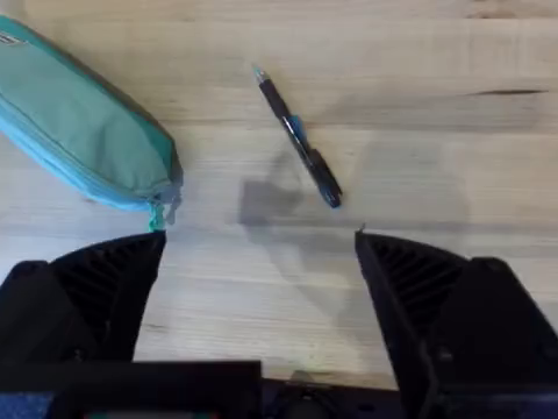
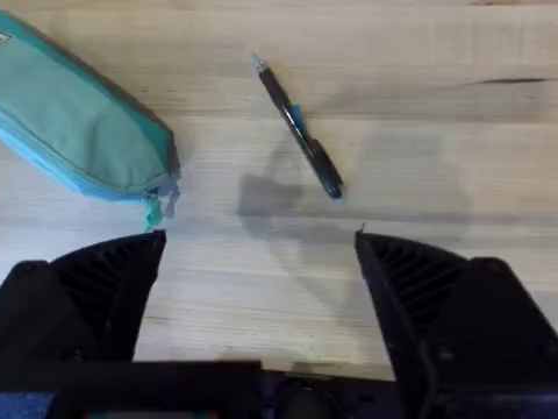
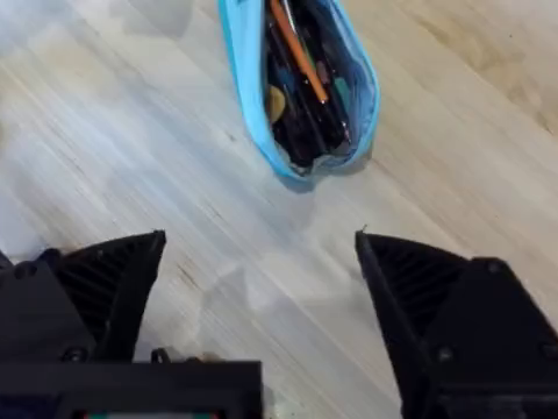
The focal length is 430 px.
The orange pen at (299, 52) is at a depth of 0.379 m.
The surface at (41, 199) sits 0.412 m from the camera.
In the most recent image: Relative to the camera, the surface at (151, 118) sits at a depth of 0.420 m.
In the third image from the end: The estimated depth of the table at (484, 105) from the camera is 0.368 m.
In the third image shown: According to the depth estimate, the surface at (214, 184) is 0.413 m from the camera.
